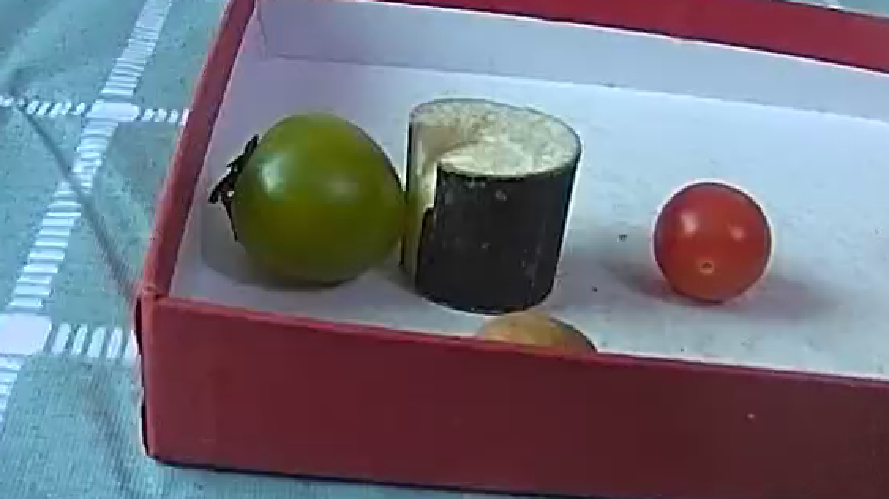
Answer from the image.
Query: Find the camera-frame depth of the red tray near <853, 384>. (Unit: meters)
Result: I'd say 0.181 m.
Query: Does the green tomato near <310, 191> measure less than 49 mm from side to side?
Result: yes
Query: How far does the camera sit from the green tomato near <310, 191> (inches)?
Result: 9.3 in.
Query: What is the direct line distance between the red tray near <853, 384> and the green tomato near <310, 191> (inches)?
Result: Roughly 4.4 in in a straight line.
